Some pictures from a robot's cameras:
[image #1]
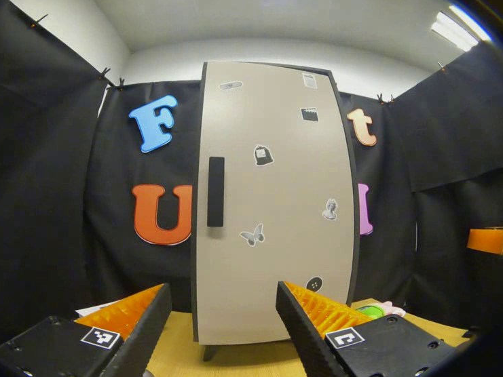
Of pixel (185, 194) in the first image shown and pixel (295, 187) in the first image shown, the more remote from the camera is pixel (185, 194) in the first image shown.
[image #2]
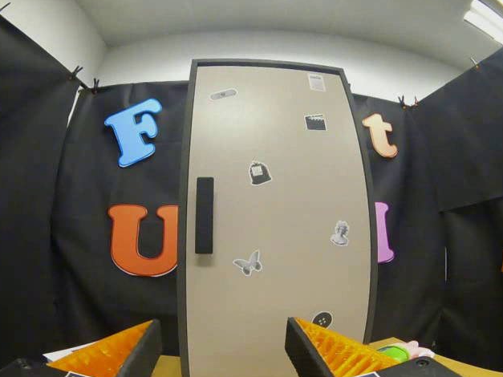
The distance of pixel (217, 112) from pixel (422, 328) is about 1.330 metres.
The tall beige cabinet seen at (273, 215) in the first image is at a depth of 0.424 metres.
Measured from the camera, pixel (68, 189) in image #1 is 0.684 metres away.
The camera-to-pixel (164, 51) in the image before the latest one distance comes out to 1.544 metres.
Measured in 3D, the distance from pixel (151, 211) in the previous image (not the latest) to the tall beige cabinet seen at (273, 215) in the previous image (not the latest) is 0.633 metres.
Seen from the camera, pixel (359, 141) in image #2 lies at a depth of 0.528 metres.
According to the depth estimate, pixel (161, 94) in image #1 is 1.037 metres from the camera.
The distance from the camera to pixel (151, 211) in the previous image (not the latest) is 0.849 metres.
